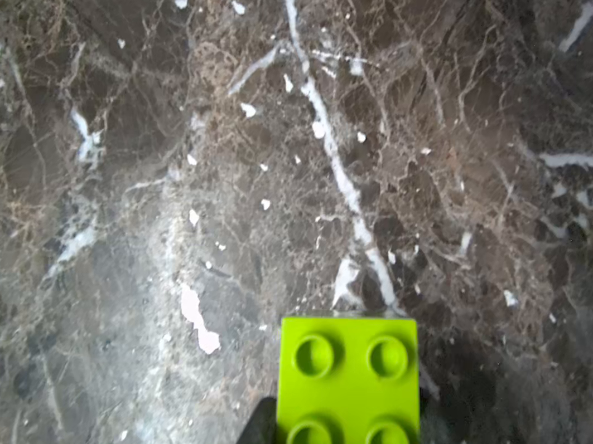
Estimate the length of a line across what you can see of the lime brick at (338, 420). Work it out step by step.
Physical size ≈ 3.0 cm
Edge pixels: (276, 420), (419, 420)
Apparent size = 419 - 276 = 143 px
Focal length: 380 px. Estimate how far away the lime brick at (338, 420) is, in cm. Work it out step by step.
Depth = focal length × physical size / apparent size = 380 × 3.0 / 143 = 8.0 cm
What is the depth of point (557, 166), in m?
0.17
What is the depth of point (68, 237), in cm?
17.2
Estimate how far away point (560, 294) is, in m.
0.16
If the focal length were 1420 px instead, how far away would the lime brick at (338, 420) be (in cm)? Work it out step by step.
Depth = focal length × physical size / apparent size = 1420 × 3.0 / 143 = 29.8 cm
